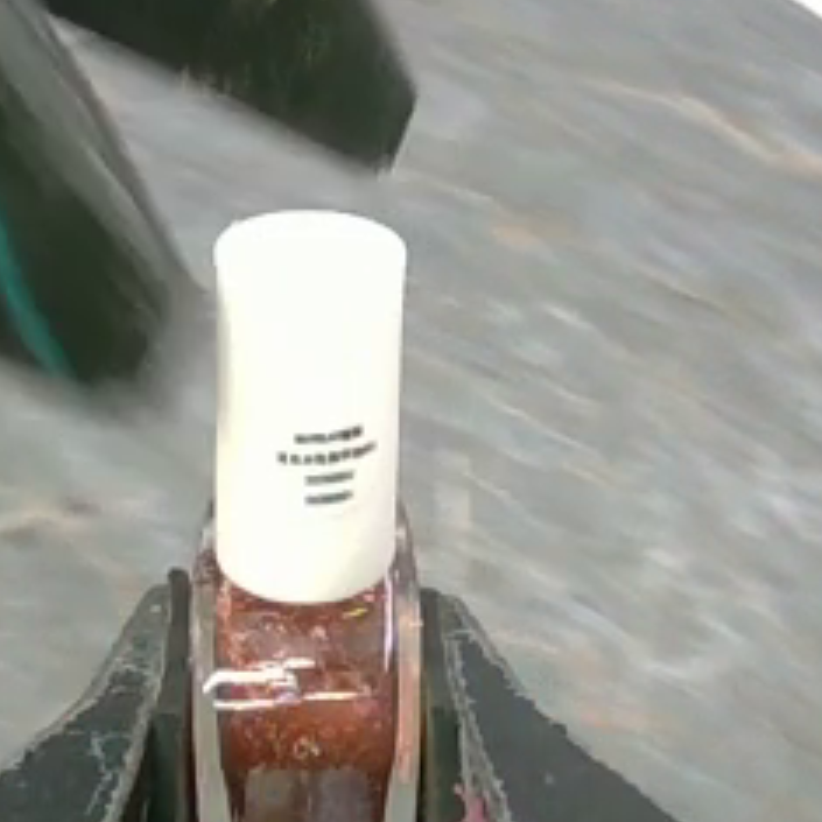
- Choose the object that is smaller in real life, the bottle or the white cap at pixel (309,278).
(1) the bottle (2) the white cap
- (2)
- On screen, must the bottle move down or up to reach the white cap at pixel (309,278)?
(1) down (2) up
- (2)
